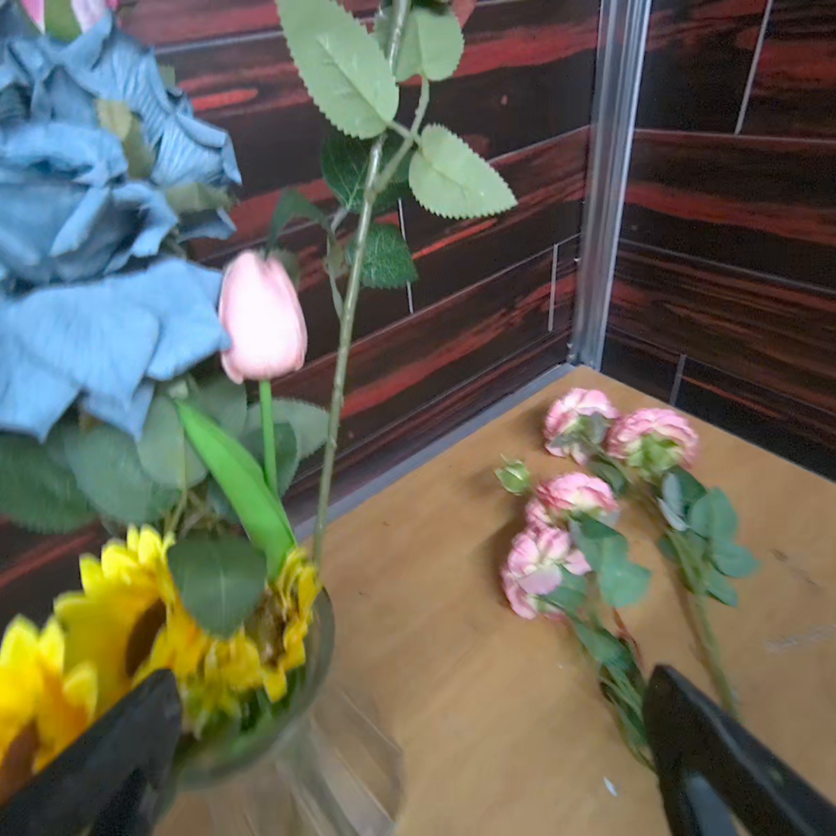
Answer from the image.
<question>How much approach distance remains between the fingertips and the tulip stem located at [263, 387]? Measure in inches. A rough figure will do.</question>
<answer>About 4 inches.</answer>
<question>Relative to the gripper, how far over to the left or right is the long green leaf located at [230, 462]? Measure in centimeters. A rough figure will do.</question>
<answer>7 centimeters left.</answer>
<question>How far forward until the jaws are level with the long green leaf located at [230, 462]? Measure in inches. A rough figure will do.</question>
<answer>About 4 inches.</answer>
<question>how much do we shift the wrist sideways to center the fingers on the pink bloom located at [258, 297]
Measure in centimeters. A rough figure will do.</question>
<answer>5 centimeters left.</answer>
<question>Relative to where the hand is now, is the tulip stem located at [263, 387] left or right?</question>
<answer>Left.</answer>
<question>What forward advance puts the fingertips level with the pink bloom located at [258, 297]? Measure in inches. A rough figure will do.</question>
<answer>About 4 inches.</answer>
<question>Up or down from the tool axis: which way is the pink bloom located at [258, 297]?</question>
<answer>Up.</answer>
